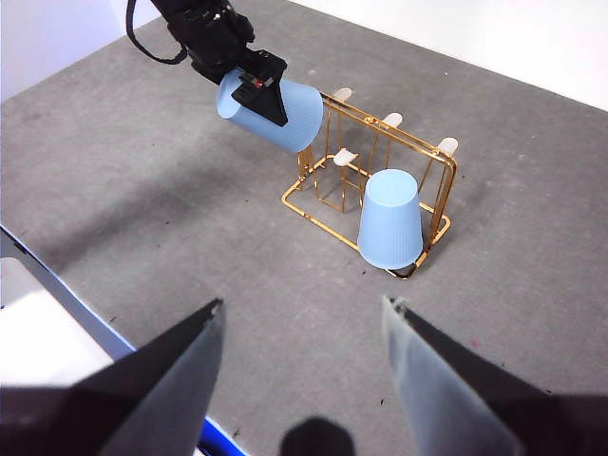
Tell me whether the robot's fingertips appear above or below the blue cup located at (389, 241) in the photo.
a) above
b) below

b) below

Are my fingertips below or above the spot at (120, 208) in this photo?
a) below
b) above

a) below

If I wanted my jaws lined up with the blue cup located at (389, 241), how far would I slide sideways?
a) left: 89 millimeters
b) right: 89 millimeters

b) right: 89 millimeters

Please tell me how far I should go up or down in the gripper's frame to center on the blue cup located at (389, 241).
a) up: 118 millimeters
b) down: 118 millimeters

b) down: 118 millimeters

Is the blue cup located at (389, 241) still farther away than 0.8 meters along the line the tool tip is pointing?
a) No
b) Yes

a) No

